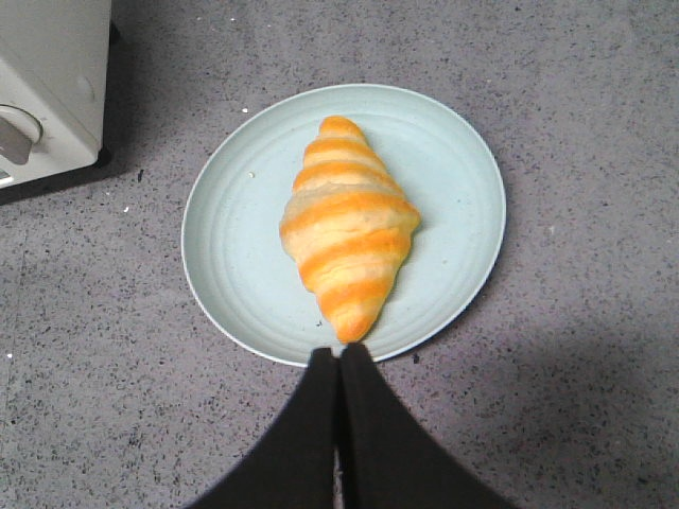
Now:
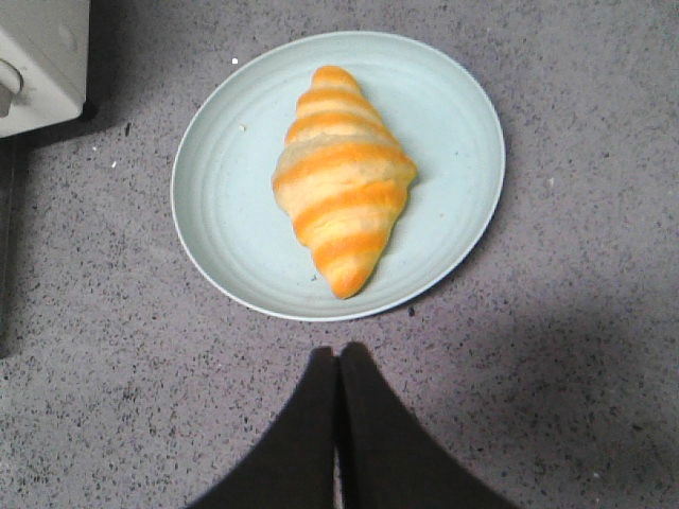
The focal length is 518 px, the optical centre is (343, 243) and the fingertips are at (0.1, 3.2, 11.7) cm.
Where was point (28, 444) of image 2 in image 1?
[32, 491]
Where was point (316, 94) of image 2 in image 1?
[323, 144]
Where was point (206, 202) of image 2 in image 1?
[215, 246]
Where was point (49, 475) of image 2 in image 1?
out of view
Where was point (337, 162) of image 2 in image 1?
[342, 211]
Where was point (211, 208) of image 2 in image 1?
[220, 253]
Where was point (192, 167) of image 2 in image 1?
[202, 212]
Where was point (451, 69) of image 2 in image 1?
[452, 120]
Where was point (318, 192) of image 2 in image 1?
[324, 239]
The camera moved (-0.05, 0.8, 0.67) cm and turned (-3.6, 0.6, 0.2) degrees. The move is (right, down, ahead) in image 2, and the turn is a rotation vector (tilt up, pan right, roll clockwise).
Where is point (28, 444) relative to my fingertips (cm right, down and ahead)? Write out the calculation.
In image 1: (32, 491)
Lens distortion: small, but the shift is too small to rely on once the turn is undone
Depth by eye ≈ 29.9 cm
Right of the camera ≈ -18.0 cm
Down from the camera ≈ 11.5 cm
Offset = (right, down, depth) - fingertips = (-18.0, 11.5, 29.9) - (0.1, 3.2, 11.7) = (-18.1, 8.3, 18.2) cm
Between the fingers? no
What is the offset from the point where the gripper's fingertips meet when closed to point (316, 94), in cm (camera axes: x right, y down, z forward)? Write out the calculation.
In image 1: (323, 144)
Lens distortion: small
Without the rotation = (323, 144) rotated by (3.6, -0.6, -0.2) degrees = (317, 110)
Parallax in y = 110 - 94 = 16 px
Pixels from centre = 110 - 243 = -133 px
Depth = (focal length × move down - pixels from centre × move ahead) / parallax = (518 × 0.8 - (-133) × 0.67) / 16 = (414.4 - (-89.11)) / 16 = 503.51 / 16 = 31.5 cm
Right of the camera = (x - centre x) × depth / focal length = (316 - 343) × 31.5 / 518 = -1.6 cm
Down from the camera = (y - centre y) × depth / focal length = (94 - 243) × 31.5 / 518 = -9.1 cm
Offset = (right, down, depth) - fingertips = (-1.6, -9.1, 31.5) - (0.1, 3.2, 11.7) = (-1.7, -12.3, 19.8) cm
Between the fingers? no
